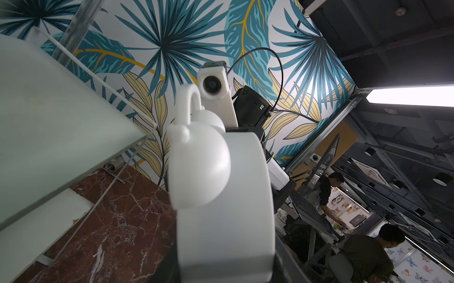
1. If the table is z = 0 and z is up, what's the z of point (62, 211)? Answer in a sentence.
Its height is 163 mm.
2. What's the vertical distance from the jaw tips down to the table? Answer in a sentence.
The drop is 414 mm.
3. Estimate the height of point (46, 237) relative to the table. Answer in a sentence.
It's 162 mm up.
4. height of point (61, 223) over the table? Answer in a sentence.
Its height is 163 mm.
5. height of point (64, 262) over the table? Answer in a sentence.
It's 0 mm up.
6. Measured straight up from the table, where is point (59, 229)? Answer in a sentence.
Its height is 163 mm.
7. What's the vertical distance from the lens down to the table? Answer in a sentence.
The camera is at 465 mm.
